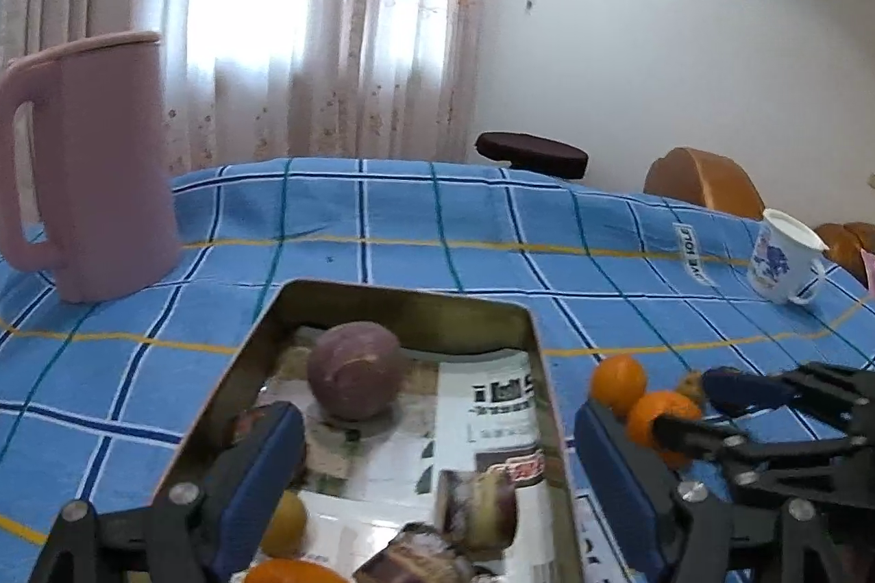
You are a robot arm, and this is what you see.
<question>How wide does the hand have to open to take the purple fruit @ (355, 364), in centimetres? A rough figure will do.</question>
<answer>5cm</answer>
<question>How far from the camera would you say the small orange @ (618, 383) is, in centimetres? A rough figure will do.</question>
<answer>22cm</answer>
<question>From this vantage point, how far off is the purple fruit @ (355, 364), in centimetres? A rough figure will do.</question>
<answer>19cm</answer>
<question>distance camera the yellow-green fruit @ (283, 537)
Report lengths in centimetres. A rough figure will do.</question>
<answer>14cm</answer>
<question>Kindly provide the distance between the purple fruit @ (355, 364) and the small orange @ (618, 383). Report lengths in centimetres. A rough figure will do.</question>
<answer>15cm</answer>
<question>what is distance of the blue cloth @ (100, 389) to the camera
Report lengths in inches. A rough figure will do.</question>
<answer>7in</answer>
